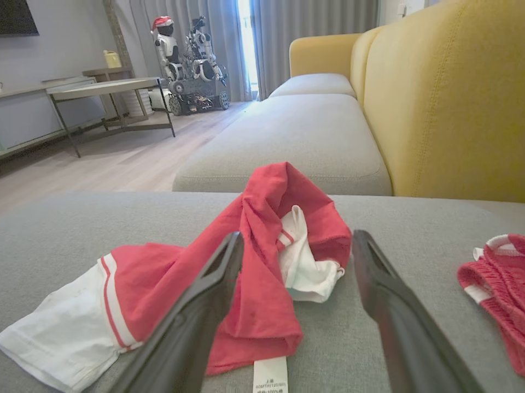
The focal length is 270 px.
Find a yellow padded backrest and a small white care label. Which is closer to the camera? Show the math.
Yellow padded backrest: pixel (486, 69), depth: about 43.5 cm
Small white care label: pixel (269, 367), depth: about 21.0 cm
Compare the depths: 21.0 < 43.5
Answer: small white care label
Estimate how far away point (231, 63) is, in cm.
350.5
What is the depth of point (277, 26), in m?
3.278
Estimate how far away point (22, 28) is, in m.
2.050
